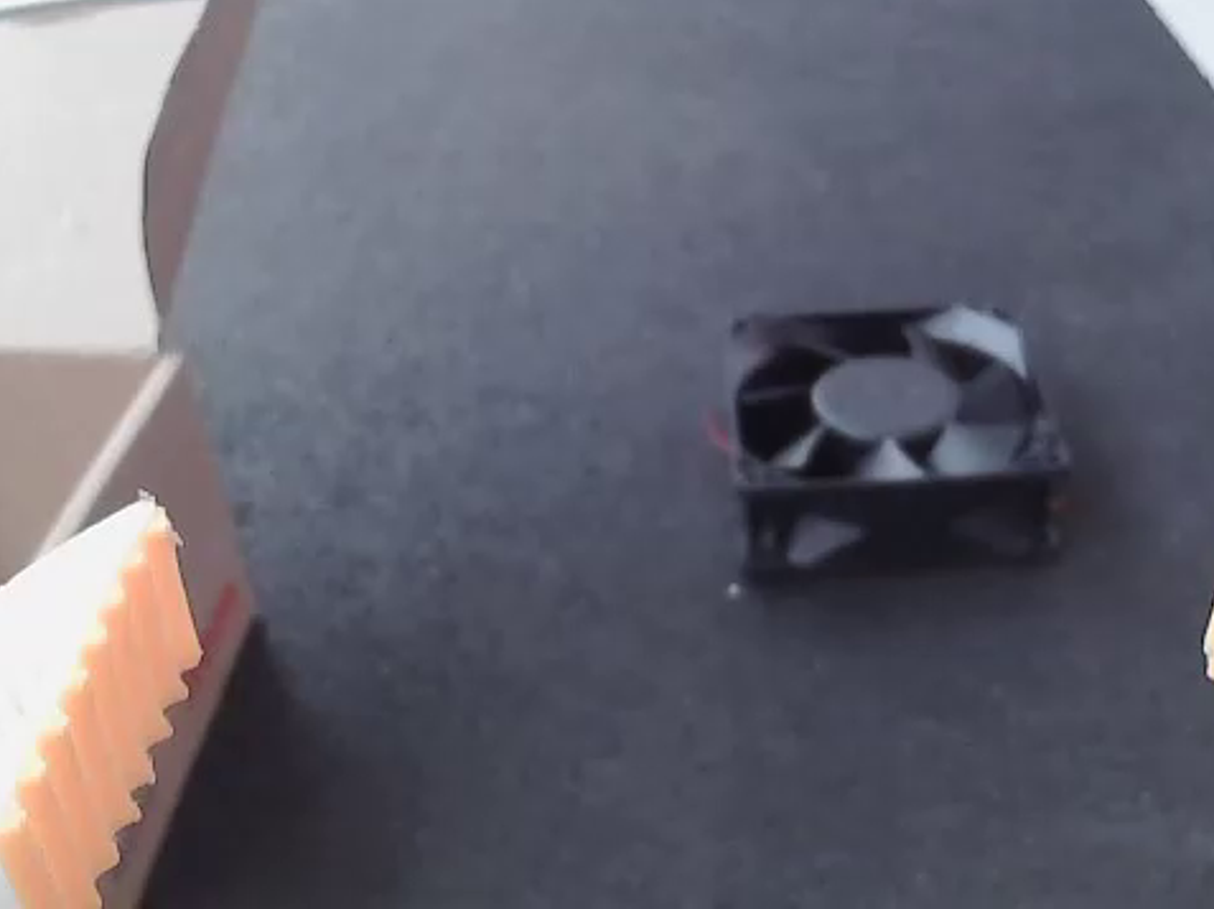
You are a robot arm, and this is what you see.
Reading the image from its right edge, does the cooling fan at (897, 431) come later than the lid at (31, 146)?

no

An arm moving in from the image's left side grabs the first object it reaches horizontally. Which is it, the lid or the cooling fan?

the lid

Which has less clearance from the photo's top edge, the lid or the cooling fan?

the lid

